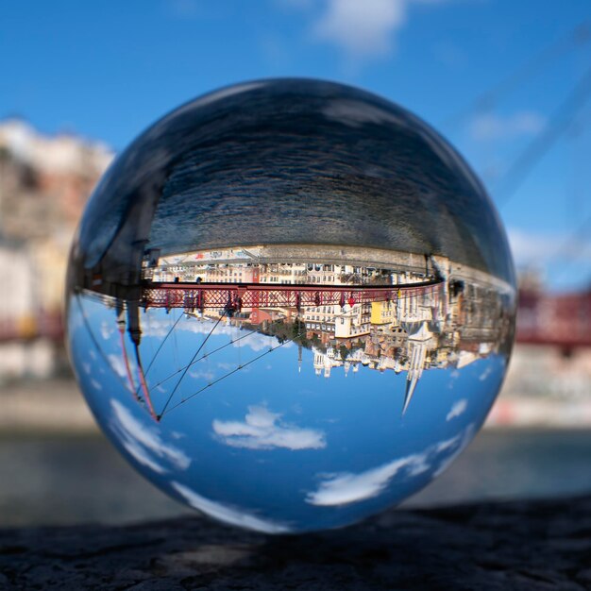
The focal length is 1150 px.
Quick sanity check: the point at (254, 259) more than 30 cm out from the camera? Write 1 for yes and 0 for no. 0
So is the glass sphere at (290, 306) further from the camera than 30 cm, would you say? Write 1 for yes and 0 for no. 0
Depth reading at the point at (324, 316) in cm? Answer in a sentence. From the viewpoint of this photo, the point at (324, 316) is 19.4 cm away.
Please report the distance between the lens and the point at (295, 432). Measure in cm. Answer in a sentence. The z-distance from the camera to the point at (295, 432) is 19.9 cm.
